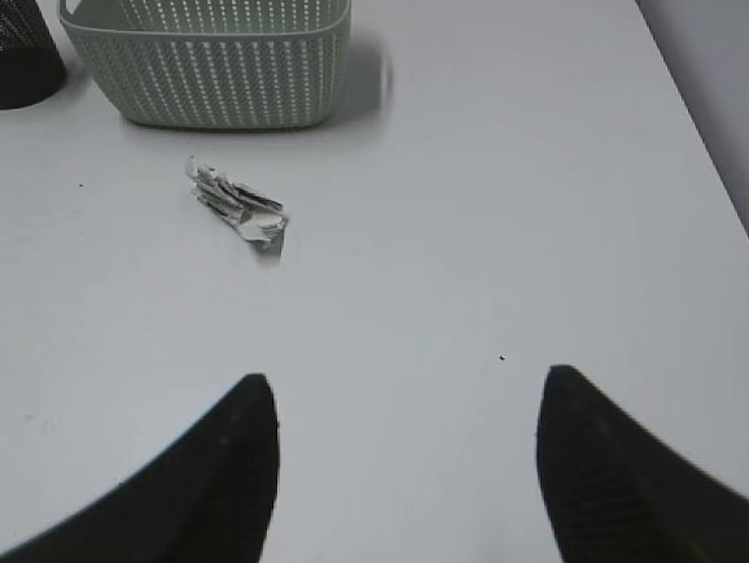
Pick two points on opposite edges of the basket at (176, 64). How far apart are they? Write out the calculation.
Physical size ≈ 18.2 cm
Edges: (86, 64), (342, 64)
Size in pixels = 342 - 86 = 256 px
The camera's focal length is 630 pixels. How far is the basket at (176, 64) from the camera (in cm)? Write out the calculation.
Distance = focal length · physical size / size in pixels = 630 · 18.2 / 256 = 44.8 cm
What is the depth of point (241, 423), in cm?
9.7
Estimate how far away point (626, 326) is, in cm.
39.7
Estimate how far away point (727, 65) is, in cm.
50.3
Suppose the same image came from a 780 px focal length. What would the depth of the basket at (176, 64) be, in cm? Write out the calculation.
Distance = focal length · physical size / size in pixels = 780 · 18.2 / 256 = 55.5 cm
